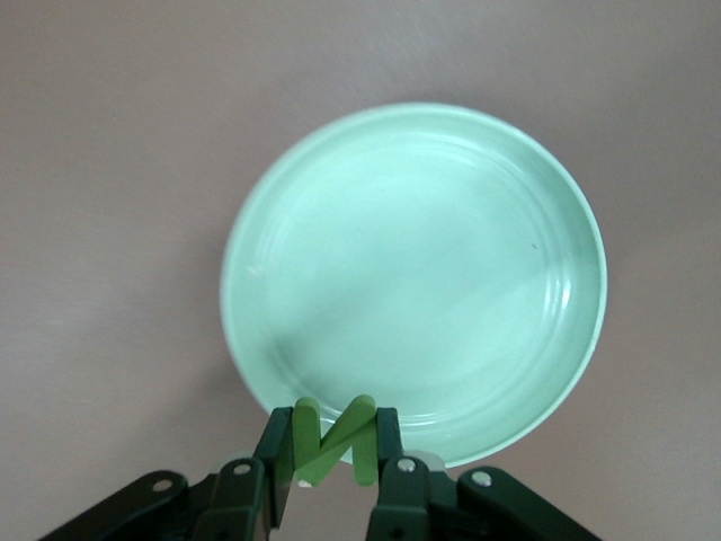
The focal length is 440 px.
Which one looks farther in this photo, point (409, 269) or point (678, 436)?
point (678, 436)

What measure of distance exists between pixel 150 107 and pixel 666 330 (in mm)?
318

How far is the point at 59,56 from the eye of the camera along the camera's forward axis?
217 mm

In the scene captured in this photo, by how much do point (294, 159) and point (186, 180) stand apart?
0.224ft

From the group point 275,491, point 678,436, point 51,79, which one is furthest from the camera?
point 678,436

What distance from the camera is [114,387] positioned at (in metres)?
0.26

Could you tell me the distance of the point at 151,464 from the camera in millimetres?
278

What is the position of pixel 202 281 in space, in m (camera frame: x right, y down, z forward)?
(-0.092, 0.005, 0.248)

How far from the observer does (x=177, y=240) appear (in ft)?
0.79

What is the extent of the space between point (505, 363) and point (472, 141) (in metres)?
0.13

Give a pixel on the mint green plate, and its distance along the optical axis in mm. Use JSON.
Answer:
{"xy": [428, 258], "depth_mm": 244}

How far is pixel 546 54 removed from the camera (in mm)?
220

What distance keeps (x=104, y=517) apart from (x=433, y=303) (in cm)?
18.6

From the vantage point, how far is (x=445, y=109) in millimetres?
201

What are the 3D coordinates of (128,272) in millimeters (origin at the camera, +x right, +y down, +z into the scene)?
(-133, 0, 246)

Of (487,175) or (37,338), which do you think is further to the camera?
(37,338)

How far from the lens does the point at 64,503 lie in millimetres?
284

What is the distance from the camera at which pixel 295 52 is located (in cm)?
21.9
